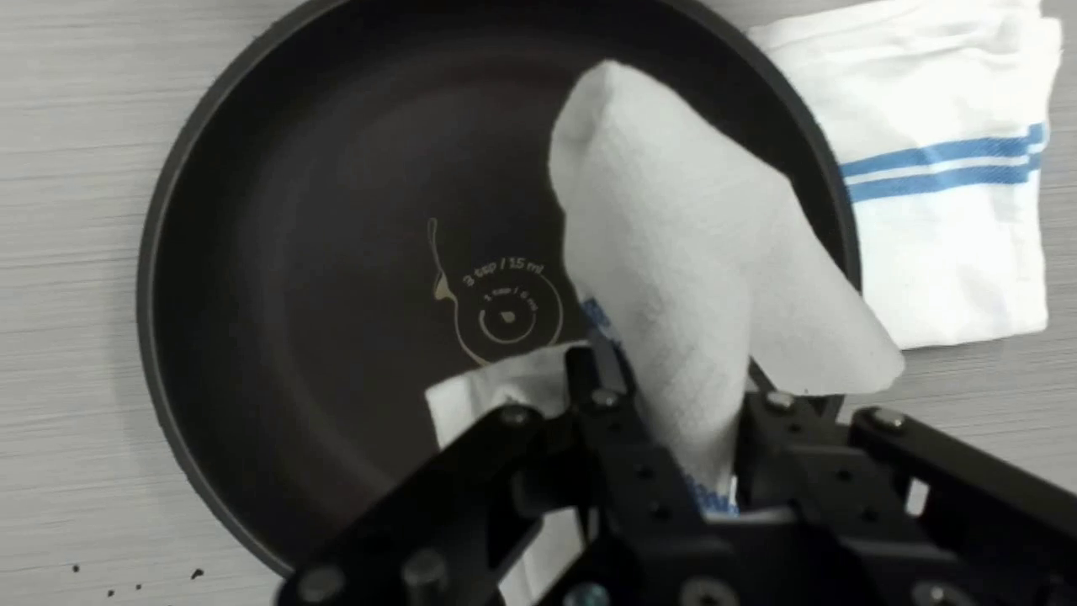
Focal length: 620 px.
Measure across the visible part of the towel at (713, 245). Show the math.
Actual size ~ 5.7 cm
Edge pixels: (600, 320), (793, 193)
Size in pixels = sqrt((793 - 600)**2 + (320 - 193)**2) = 231 px
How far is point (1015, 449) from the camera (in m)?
0.364
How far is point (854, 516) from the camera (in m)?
0.089
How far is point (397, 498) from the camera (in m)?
0.097
